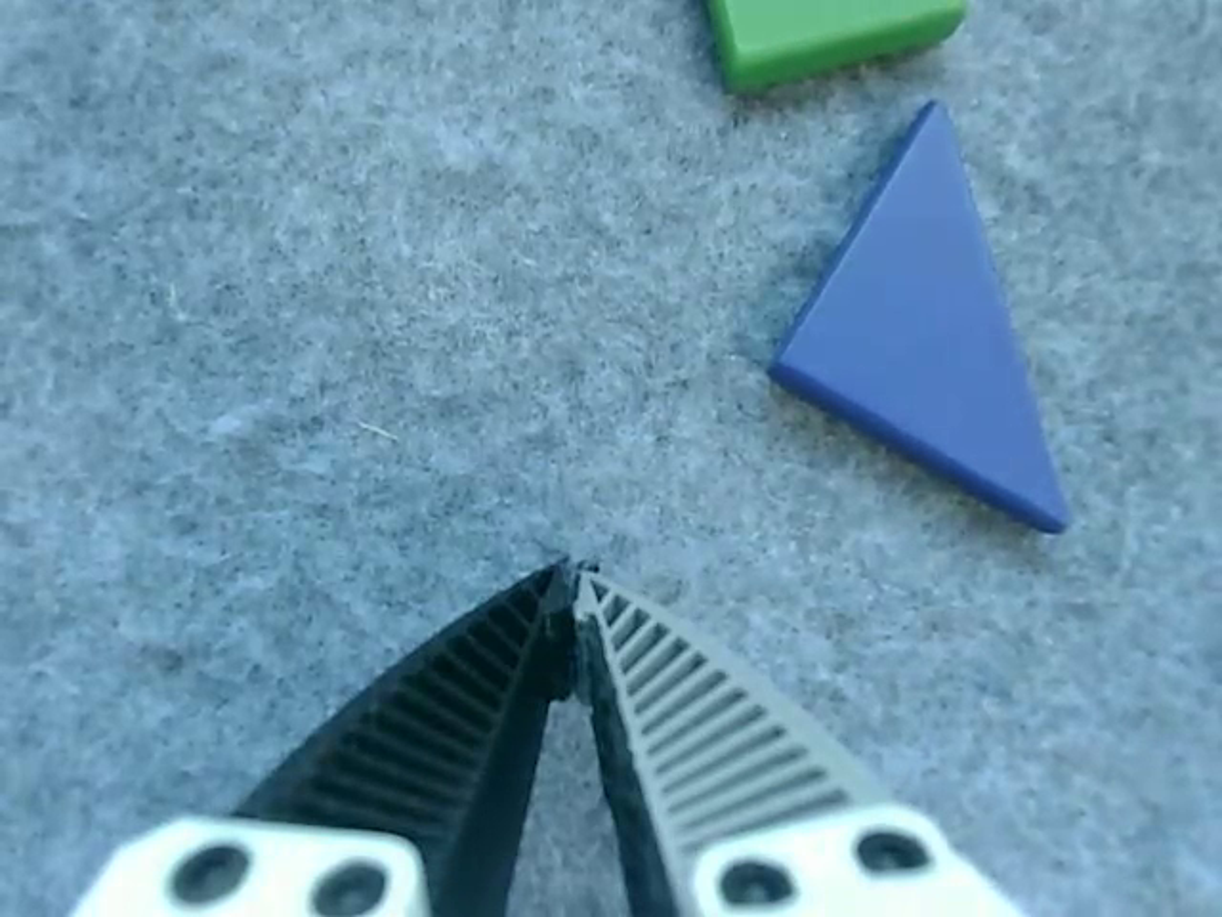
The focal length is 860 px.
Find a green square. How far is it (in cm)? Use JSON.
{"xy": [770, 39], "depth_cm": 12.5}
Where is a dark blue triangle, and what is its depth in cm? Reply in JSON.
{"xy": [902, 344], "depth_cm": 12.1}
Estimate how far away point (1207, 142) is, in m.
0.13
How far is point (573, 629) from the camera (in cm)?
12.1
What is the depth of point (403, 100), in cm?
13.7
